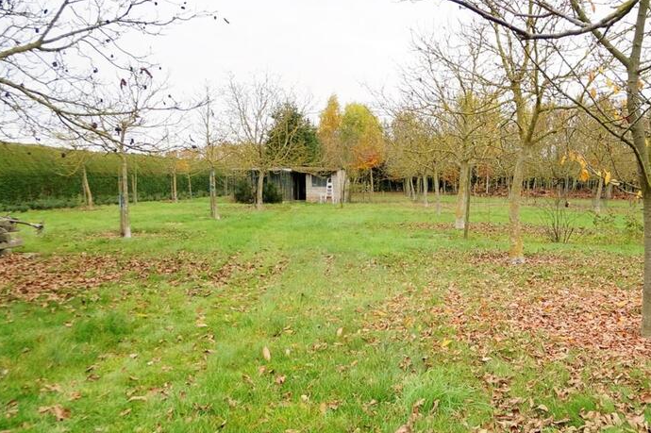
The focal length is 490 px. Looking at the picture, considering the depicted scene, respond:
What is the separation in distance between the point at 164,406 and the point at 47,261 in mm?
9212

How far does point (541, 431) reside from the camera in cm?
372

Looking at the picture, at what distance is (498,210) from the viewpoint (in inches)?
1266

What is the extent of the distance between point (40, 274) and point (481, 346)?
890 centimetres

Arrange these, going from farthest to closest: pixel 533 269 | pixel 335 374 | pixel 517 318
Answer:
pixel 533 269
pixel 517 318
pixel 335 374

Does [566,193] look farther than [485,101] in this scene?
Yes

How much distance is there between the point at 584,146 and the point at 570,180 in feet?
49.6

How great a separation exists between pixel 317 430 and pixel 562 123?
10822mm

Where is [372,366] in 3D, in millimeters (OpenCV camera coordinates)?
(560, 1687, 5369)

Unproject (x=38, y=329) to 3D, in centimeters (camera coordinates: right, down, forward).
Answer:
(-355, 152, 709)

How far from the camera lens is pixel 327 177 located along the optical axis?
45.4m

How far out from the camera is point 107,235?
1841cm

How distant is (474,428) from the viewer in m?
3.90

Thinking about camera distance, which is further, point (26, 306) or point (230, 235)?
point (230, 235)

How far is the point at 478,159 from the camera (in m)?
21.8

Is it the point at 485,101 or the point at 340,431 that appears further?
the point at 485,101

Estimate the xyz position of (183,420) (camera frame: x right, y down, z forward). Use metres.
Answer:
(-1.16, 1.77, 4.40)

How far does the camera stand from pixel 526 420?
3.93 metres

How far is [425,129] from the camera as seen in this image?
996 inches

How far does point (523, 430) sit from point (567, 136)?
1079 cm

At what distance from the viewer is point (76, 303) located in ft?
27.7

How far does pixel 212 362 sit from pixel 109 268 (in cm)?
670

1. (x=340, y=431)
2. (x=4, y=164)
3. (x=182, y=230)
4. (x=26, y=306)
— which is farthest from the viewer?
(x=4, y=164)
